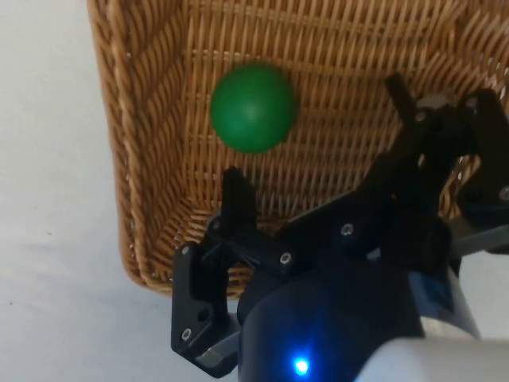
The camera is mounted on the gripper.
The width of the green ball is 4.5 cm.
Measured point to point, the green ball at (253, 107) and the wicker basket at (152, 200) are 7.9 cm apart.
